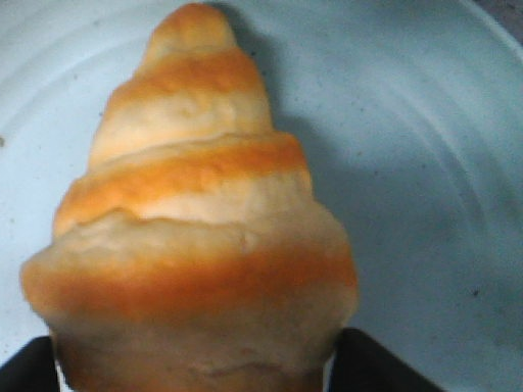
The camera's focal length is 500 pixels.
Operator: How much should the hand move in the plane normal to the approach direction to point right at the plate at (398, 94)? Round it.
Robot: 6 cm to the right, 6 cm up
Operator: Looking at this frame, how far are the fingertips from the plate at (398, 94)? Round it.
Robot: 9 cm
